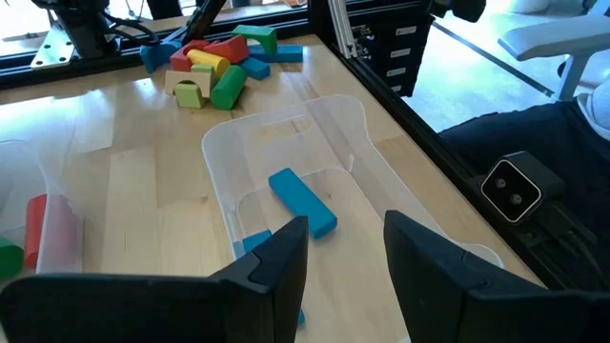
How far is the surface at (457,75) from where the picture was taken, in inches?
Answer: Depth: 71.6 inches.
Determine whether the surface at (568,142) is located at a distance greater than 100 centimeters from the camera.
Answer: No.
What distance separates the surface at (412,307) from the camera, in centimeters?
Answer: 8.1 centimeters.
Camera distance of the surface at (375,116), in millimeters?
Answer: 387 millimeters or so.
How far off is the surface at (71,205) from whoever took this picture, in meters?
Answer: 0.273 meters from the camera.
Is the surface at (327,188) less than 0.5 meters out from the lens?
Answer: Yes.
